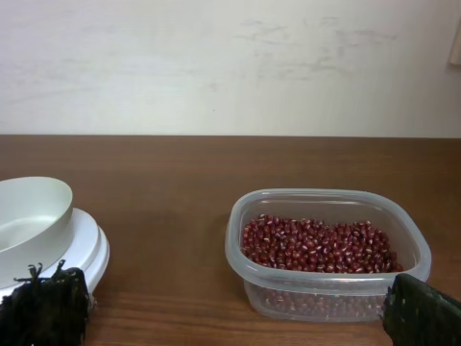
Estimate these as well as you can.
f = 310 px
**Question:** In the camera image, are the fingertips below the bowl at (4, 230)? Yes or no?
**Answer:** yes

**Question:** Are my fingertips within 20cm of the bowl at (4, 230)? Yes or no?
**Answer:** no

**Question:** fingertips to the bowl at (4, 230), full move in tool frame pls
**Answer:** left 24.1cm / down 11.1cm / forward 18.6cm

